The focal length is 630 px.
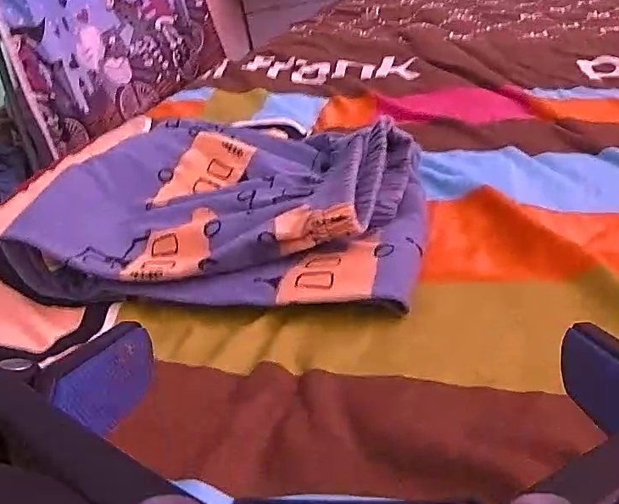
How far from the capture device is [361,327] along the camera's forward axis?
0.270 m

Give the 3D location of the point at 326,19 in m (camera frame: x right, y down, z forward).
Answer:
(0.024, -0.351, 0.920)

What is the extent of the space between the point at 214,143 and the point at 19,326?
0.541ft

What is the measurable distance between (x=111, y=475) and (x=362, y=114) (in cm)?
52.0

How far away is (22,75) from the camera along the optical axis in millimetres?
948

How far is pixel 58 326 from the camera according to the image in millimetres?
306

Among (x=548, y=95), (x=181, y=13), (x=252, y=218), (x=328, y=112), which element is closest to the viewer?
(x=252, y=218)

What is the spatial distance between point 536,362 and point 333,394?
76 mm

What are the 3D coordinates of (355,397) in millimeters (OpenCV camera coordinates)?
(16, 54, 230)

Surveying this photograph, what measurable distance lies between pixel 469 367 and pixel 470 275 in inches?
2.80

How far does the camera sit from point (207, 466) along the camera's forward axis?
0.691 ft

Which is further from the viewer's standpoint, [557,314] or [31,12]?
[31,12]

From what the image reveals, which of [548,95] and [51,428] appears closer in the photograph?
[51,428]

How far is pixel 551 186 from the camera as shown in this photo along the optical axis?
36.6 cm

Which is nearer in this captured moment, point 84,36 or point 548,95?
point 548,95

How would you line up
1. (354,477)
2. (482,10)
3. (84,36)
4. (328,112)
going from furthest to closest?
(84,36), (482,10), (328,112), (354,477)

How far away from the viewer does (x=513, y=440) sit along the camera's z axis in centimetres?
18.7

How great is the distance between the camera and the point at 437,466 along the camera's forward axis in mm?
185

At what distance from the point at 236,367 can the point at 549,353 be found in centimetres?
12.7

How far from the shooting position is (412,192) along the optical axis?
1.144 feet

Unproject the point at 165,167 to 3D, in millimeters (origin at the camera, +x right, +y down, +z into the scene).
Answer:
(-89, -50, 382)

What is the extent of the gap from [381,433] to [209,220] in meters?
0.167

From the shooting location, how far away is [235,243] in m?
0.300
